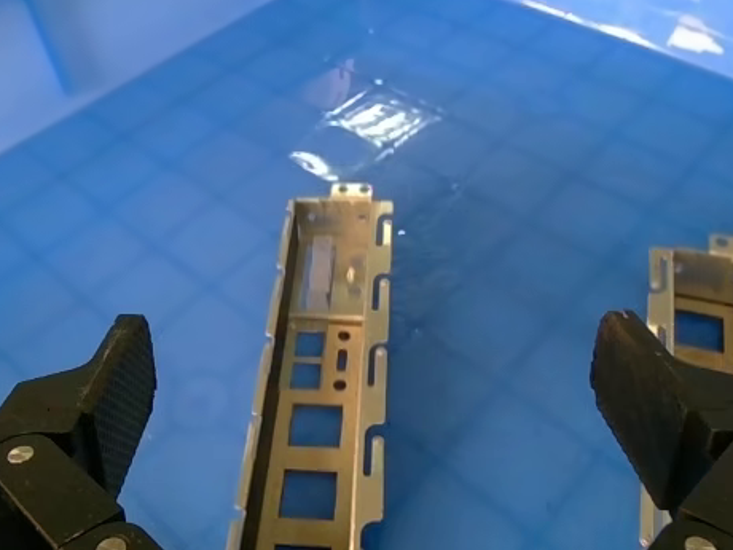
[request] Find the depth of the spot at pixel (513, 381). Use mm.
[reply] Approx. 208 mm.
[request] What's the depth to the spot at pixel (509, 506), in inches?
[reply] Approx. 7.2 in.
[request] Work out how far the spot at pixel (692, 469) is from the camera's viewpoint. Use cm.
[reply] Approx. 11.8 cm.
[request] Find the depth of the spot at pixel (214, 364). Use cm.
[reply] Approx. 21.4 cm.
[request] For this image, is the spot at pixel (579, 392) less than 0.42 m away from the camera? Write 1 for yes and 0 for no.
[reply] 1
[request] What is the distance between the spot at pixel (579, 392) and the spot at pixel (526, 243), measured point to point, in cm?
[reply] Approx. 6.1 cm.
